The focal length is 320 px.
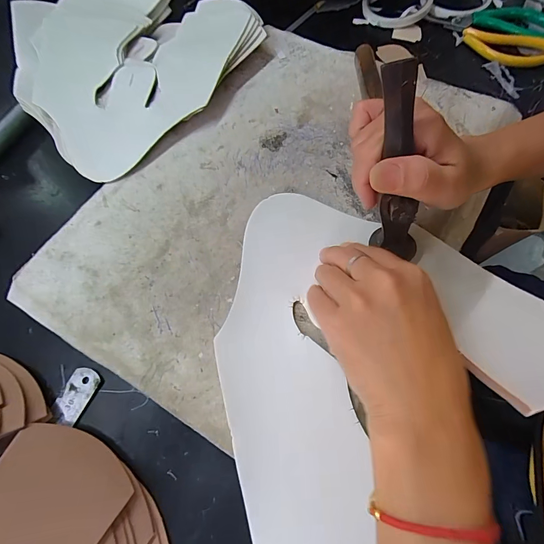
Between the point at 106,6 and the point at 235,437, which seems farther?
the point at 106,6

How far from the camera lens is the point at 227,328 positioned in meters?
0.246

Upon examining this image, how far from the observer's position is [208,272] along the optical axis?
0.890 ft

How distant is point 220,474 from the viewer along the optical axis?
0.771ft

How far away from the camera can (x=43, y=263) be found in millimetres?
288

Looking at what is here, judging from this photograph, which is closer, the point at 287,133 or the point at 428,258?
the point at 428,258

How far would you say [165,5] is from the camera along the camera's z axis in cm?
42.8

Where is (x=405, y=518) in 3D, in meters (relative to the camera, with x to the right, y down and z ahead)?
(0.054, 0.100, 0.129)

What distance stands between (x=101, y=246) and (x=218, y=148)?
14.3 cm

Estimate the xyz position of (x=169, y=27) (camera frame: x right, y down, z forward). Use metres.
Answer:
(-0.136, -0.328, 0.426)

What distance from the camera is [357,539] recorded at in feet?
0.614

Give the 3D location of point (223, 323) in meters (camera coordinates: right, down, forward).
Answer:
(-0.037, 0.039, 0.253)

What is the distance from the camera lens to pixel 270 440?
0.700 feet

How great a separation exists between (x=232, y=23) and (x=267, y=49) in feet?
0.171

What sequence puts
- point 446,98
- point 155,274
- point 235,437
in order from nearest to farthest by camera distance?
point 235,437 < point 155,274 < point 446,98

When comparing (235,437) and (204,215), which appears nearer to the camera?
(235,437)

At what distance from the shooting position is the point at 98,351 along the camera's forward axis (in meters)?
0.254

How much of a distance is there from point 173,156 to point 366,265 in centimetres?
23.5

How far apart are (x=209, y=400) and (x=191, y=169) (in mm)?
212

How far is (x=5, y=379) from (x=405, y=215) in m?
0.325

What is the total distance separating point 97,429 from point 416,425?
0.234m

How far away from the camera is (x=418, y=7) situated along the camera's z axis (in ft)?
1.277

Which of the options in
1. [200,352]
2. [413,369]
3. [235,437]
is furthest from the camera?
[200,352]
